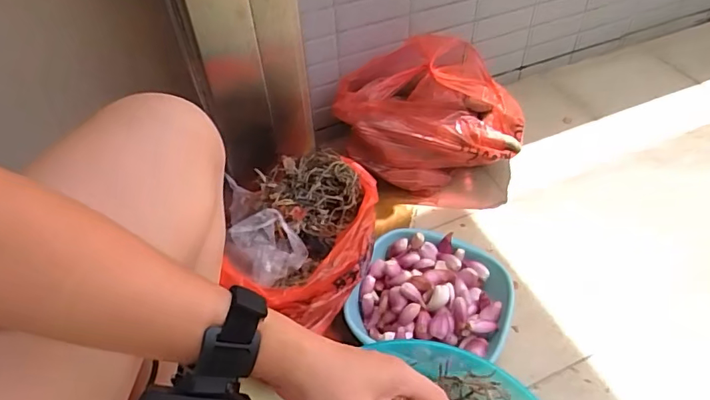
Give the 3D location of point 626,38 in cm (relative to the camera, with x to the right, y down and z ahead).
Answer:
(65.9, -39.2, 120.1)

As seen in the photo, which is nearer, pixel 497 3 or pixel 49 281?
pixel 49 281

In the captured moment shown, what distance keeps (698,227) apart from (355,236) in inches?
25.06

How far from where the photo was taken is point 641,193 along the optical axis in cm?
90.0

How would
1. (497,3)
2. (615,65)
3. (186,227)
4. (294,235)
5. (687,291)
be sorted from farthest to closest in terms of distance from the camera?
1. (615,65)
2. (497,3)
3. (687,291)
4. (294,235)
5. (186,227)

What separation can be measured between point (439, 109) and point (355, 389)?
24.46 inches

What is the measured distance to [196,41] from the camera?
672mm

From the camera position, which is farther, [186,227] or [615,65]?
[615,65]

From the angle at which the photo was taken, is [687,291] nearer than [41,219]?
No

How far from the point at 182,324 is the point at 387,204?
635 millimetres

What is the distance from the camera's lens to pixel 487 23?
1010mm

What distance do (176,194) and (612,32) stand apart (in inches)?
45.00

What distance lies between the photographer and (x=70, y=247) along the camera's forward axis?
10.68 inches

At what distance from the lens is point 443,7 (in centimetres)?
95.1

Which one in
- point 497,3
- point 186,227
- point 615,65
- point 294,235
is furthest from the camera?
point 615,65

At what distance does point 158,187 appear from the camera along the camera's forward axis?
40.9 centimetres

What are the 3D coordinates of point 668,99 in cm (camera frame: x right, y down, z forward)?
(69.2, -22.3, 109.3)

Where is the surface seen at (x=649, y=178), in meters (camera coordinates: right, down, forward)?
(0.543, -0.040, 0.914)

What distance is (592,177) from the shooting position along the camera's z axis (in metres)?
0.940

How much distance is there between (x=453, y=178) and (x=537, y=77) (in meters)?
0.407

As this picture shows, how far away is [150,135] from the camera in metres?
0.422

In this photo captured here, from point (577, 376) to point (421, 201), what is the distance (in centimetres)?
38.3

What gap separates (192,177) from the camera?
0.426m
